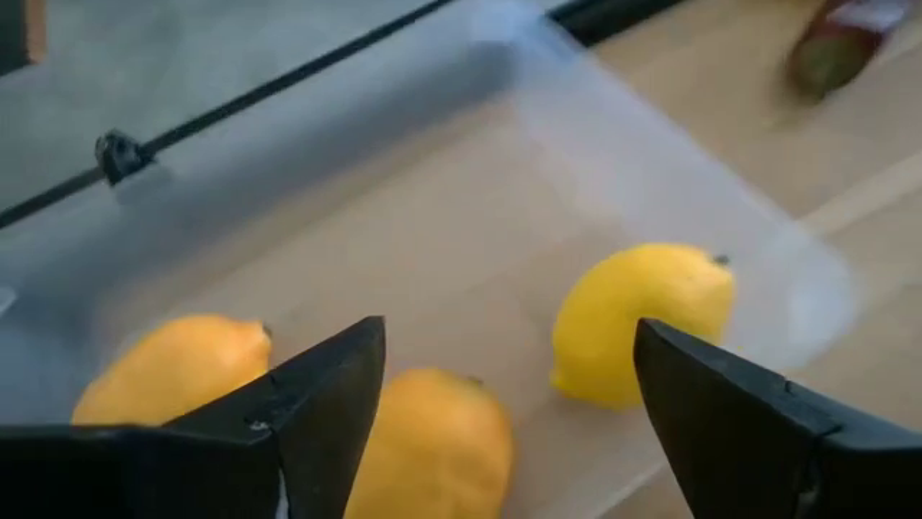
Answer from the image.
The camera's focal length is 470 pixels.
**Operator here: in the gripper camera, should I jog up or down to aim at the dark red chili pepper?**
It has to go up to point at the dark red chili pepper.

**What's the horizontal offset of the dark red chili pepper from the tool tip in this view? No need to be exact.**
Should be 17 centimeters right.

